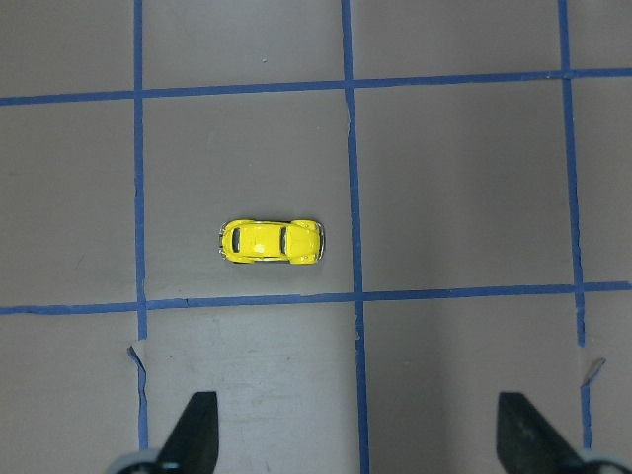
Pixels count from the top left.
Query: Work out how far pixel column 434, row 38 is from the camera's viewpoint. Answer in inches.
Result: 20.5
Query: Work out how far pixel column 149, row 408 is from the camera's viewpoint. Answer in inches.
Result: 19.9
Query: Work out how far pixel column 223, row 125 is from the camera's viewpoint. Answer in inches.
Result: 20.5
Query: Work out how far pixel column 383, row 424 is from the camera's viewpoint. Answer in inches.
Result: 19.7
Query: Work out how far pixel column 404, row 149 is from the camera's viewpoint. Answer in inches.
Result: 20.2
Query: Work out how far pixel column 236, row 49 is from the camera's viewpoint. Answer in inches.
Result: 20.6
